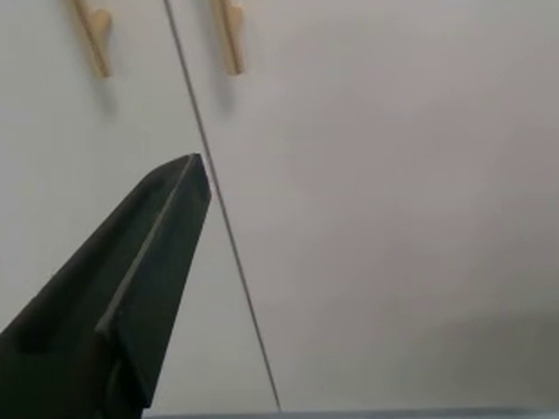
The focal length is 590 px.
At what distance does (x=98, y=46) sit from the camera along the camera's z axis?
1.201 feet

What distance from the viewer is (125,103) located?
15.81 inches

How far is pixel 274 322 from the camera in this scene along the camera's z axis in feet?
1.86

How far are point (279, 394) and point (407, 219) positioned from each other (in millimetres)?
308

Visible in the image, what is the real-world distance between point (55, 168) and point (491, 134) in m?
0.31

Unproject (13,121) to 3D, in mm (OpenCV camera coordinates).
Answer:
(-173, -59, 424)

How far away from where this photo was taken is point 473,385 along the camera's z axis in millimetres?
620

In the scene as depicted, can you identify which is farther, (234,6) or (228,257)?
(228,257)

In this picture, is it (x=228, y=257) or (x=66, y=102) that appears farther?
(x=228, y=257)

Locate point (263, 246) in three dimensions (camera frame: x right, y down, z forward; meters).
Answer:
(-0.012, 0.030, 0.489)

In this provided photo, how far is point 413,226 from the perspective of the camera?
0.45 metres

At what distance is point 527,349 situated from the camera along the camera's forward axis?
56.1 cm

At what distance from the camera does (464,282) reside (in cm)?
49.7

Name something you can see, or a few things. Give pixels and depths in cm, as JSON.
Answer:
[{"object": "cabinet doors", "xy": [402, 80], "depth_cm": 36.2}]

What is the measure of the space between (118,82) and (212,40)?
71 millimetres

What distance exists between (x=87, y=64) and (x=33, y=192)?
13.3cm

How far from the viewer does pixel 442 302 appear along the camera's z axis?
20.50 inches

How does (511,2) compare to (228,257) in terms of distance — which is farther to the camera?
(228,257)
